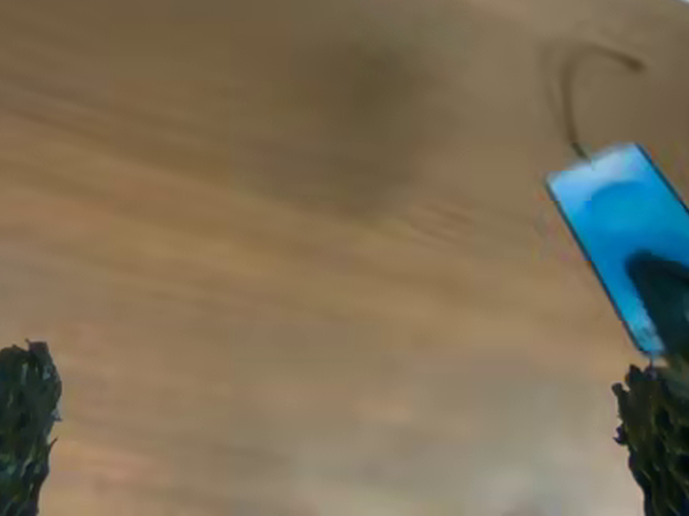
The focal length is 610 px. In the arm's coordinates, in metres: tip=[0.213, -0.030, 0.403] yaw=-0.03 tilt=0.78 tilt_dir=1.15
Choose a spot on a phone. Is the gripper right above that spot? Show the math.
Phone: pixel (627, 216)
Where the gripper would land: (159, 349)
Error right in the image ~ 0.283 m
Error up in the image ~ 0.091 m
Image right, in the arm's axes = (cos(yaw), sin(yaw)) = (cos(-0.03), sin(-0.03)) = (1.000, -0.030)
Image up, in the arm's axes = (-sin(yaw), cos(yaw)) = (0.030, 1.000)
Move = error right * image right + error up * image up = 0.283 * (1.000, -0.030) + 0.091 * (0.030, 1.000) = (0.286, 0.083) m
Goal = tip + move = (0.213, -0.030) + (0.286, 0.083) = (0.499, 0.053) m
Length of the move = sqrt(0.286**2 + 0.083**2) = 0.298 m
Lined up (within 0.02 m)? 0.298 >= 0.02, so no
